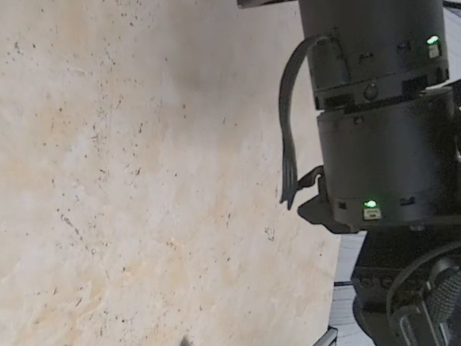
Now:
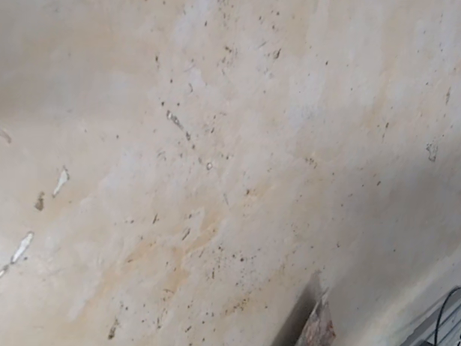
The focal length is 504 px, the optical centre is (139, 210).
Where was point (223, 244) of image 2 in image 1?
[107, 309]
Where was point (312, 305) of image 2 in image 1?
out of view
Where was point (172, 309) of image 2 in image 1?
out of view
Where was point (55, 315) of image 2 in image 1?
out of view
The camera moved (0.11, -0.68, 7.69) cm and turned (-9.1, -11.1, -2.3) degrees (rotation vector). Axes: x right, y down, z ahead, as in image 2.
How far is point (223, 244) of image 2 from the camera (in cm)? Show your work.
Match in image 1: (107, 309)
Lens distortion: small, but non-square pixels can throw off triangulation
Depth ≈ 22.1 cm
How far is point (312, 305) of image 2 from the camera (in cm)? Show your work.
Match in image 1: out of view, so can't triangulate
Depth ≈ 30.7 cm
